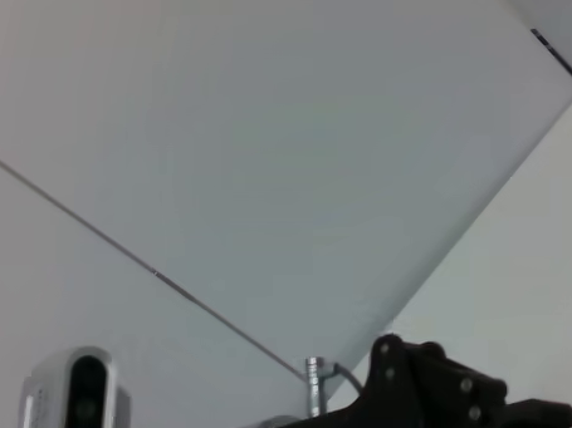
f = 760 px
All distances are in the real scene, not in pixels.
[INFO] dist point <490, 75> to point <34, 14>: 417mm
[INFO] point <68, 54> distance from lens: 649mm
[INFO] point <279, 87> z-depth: 697mm
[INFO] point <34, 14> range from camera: 638mm
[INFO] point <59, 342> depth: 693mm
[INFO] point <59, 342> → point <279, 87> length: 303mm
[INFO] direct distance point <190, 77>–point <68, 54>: 101mm
